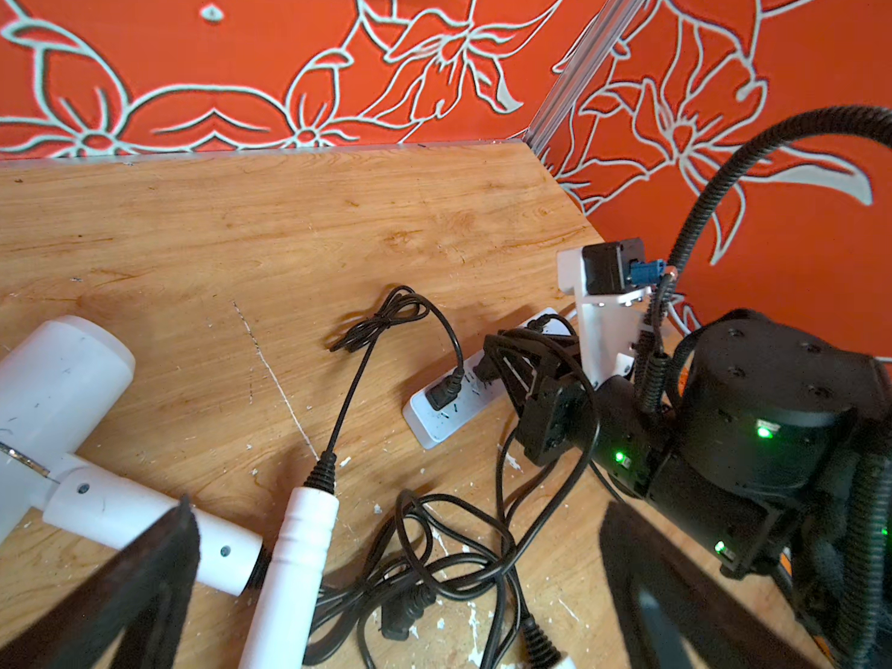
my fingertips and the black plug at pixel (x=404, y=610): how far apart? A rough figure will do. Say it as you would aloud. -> Twenty-three centimetres
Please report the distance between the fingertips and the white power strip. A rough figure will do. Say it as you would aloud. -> Twenty-six centimetres
